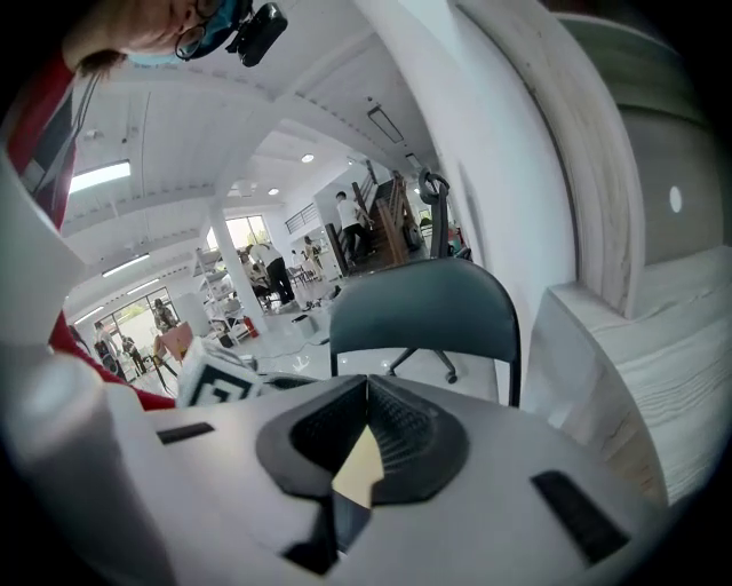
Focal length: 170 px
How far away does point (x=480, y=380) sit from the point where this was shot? 781 mm.
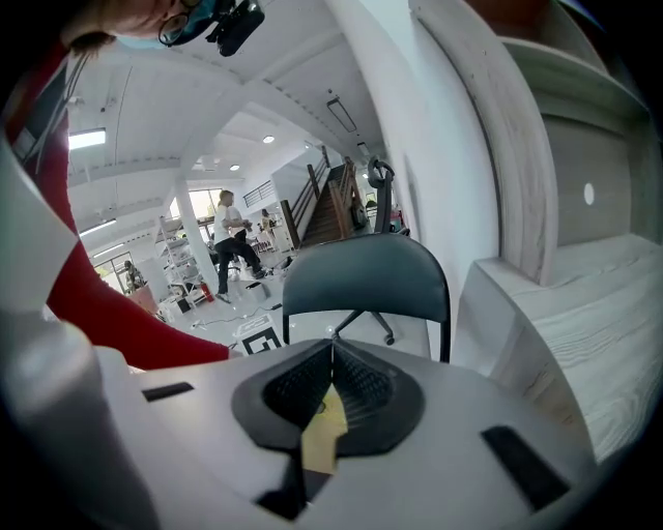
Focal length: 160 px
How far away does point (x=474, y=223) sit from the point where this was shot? 229 mm.
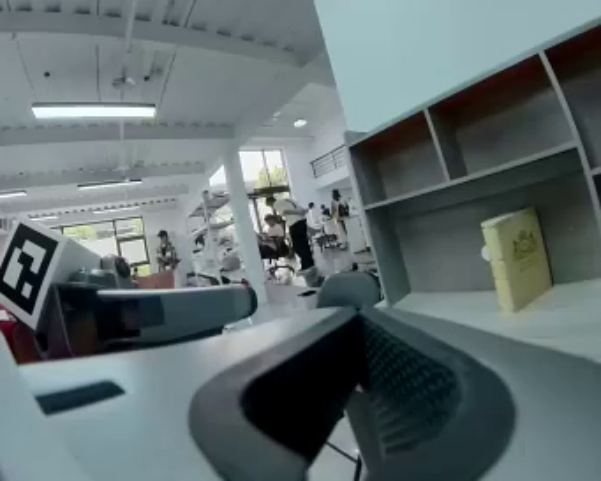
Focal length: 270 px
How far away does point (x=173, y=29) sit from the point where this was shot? 1685 mm.
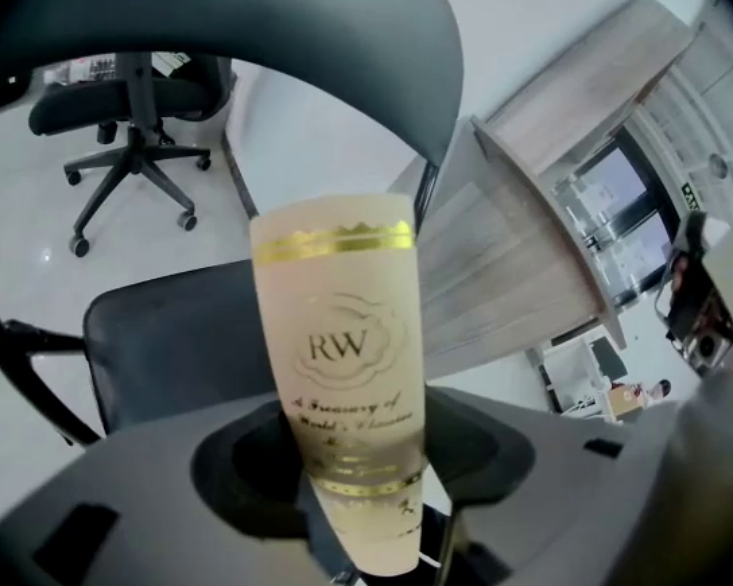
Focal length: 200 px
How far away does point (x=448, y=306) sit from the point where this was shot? 456 mm.
